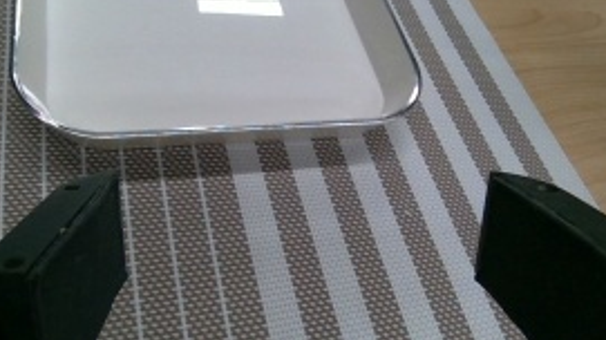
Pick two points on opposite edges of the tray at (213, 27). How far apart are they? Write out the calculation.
Actual size ≈ 15.6 cm
Edges: (16, 23), (396, 23)
Apparent size = 396 − 16 = 380 px
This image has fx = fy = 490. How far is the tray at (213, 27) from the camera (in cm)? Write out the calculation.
Distance = focal length × actual size ÷ apparent size = 490 × 15.6 ÷ 380 = 20.1 cm
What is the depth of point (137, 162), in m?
0.169
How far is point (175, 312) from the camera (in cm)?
14.5
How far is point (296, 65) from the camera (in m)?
0.208
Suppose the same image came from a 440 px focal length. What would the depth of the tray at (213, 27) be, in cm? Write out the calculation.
Distance = focal length × actual size ÷ apparent size = 440 × 15.6 ÷ 380 = 18.1 cm
